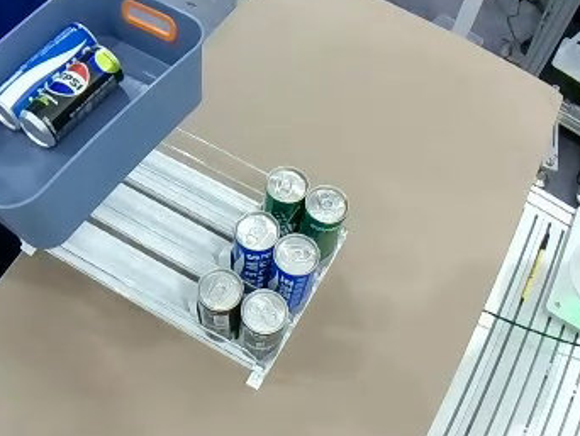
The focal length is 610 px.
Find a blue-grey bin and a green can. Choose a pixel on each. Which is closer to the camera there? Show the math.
Blue-grey bin: at (44, 190), depth ≈ 50.7 cm
Green can: at (326, 202), depth ≈ 70.2 cm
Comparison: 50.7 < 70.2
Answer: blue-grey bin
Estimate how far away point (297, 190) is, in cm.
70.6
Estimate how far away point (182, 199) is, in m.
0.846
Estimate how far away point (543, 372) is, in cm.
93.8
